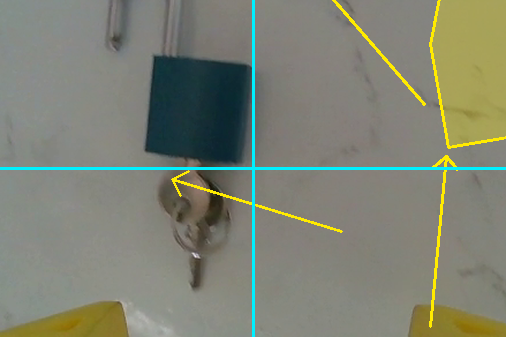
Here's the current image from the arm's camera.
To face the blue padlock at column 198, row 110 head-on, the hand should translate 0.7in to the left and 1.4in up.
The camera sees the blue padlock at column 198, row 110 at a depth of 4.3in.
